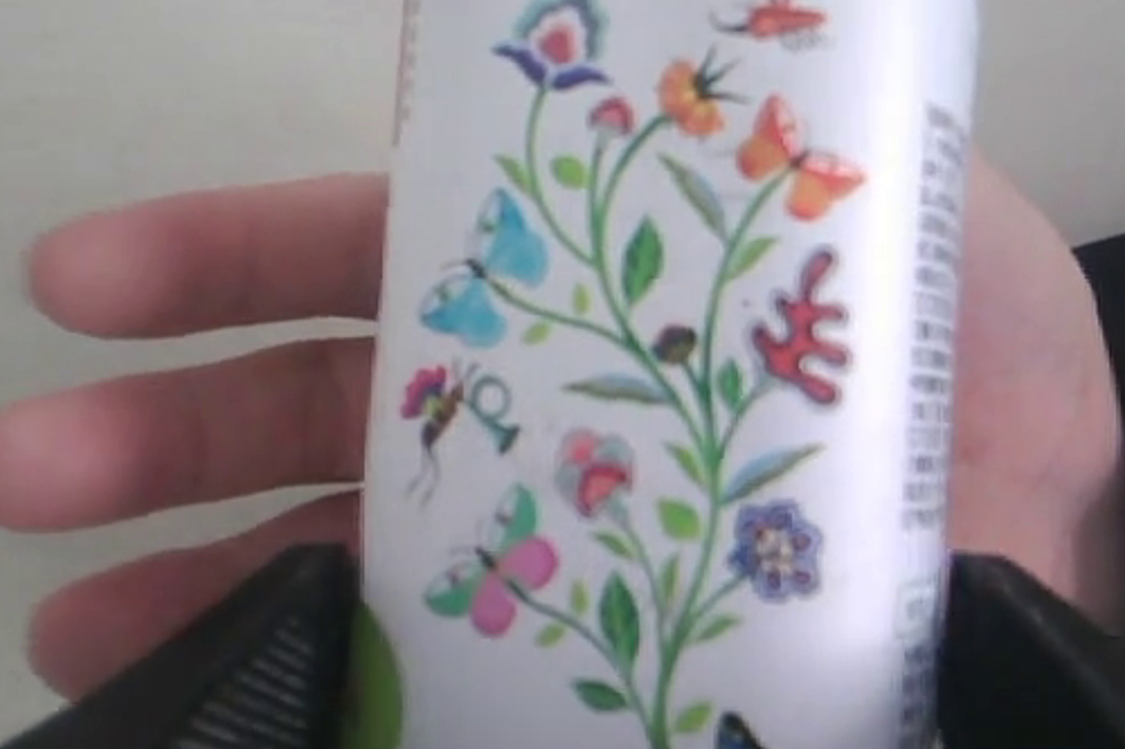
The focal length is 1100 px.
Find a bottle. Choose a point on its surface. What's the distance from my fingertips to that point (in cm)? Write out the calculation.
Where the fingertips would meet: at (663, 631), depth ~ 12.0 cm
Bottle: at (655, 554), depth ~ 9.3 cm
Forward = object depth - fingertip depth = 9.3 - 12.0 = -2.7 cm
Right of the fingertips ~ -0.1 cm
Down from the fingertips ~ -1.4 cm
Straight-line distance = sqrt(forward**2 + right**2 + down**2) = sqrt((-2.7)**2 + (-0.1)**2 + (-1.4)**2) = 3.0 cm
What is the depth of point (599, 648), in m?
0.09
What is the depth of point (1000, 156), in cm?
26.3
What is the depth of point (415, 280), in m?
0.10
